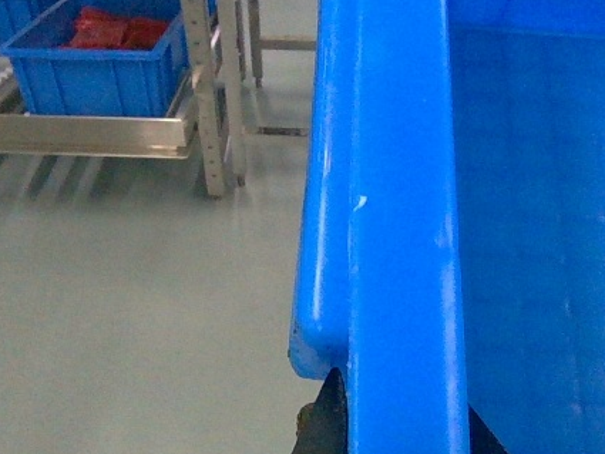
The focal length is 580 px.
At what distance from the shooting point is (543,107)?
0.271 meters

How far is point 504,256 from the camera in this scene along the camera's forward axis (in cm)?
25.3

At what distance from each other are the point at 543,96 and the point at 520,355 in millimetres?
126

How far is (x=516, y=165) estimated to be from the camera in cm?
26.4

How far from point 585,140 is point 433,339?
23.0 cm

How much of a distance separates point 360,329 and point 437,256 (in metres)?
0.014

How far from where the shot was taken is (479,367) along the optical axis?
0.231 meters

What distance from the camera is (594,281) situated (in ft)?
0.798

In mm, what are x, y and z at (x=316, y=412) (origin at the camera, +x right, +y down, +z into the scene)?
(2, 26, 79)

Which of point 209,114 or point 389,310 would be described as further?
point 209,114

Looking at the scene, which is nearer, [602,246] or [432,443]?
[432,443]

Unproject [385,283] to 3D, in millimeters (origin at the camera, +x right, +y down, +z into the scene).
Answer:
(11, 8, 75)

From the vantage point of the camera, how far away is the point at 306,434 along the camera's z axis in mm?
77

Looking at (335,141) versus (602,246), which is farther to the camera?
(602,246)

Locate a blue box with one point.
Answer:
(93,56)

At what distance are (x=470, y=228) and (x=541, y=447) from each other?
10.0cm

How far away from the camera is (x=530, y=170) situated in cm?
26.0

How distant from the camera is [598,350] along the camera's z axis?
0.231m
